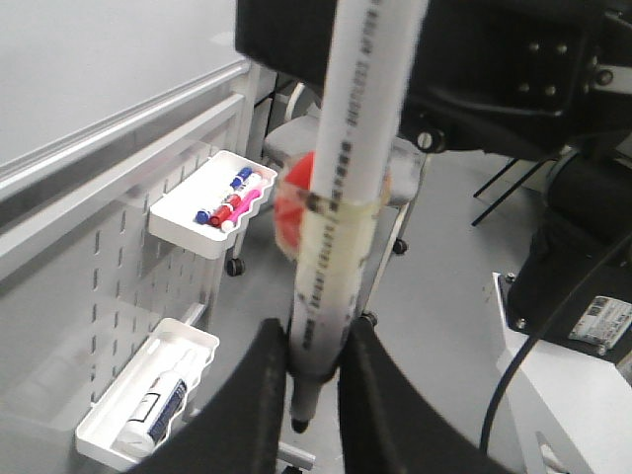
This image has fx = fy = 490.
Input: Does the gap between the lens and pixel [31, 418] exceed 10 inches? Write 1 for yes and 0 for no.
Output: 1
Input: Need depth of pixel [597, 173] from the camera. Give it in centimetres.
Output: 38.4 centimetres.
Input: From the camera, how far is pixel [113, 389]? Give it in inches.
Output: 22.3 inches.
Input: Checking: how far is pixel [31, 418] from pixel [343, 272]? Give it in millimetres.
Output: 432 millimetres.
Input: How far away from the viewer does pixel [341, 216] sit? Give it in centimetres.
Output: 9.2 centimetres.
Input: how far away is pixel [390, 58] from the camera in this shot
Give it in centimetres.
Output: 7.6 centimetres.
